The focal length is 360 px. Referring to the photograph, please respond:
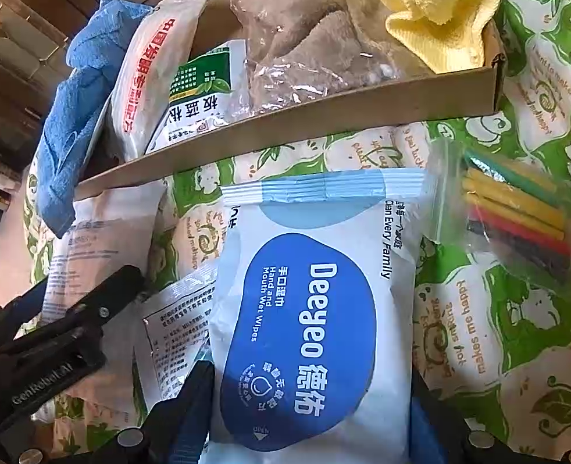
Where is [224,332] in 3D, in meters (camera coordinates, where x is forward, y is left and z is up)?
(0.119, 0.021, -0.034)

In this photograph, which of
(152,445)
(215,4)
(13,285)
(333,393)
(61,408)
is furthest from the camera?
(13,285)

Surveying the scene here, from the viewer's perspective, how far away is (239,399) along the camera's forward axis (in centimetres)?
10.2

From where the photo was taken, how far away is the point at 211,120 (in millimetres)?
170

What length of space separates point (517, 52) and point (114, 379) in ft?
0.883

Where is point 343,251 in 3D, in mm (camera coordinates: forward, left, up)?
(118, -19, -6)

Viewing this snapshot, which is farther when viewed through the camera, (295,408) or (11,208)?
(11,208)

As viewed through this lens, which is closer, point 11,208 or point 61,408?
point 61,408

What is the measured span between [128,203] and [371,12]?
0.173 m

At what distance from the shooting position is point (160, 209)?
20.7 cm

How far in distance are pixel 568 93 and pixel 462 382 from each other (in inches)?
4.73

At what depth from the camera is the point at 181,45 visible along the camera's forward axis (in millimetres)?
198

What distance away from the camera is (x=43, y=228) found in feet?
0.943

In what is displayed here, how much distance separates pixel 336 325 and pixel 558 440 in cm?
9.0

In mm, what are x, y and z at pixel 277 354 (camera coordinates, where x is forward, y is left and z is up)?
(107, 3, -38)

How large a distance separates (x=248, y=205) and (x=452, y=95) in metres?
0.094

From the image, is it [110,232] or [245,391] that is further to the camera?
[110,232]

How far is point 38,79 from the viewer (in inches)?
50.68

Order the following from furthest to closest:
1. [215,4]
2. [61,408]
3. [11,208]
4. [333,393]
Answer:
[11,208] > [215,4] > [61,408] > [333,393]

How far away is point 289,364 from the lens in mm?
103

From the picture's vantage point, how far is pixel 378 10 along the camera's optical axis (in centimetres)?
14.4

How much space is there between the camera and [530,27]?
0.371ft

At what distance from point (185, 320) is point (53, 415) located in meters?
0.143
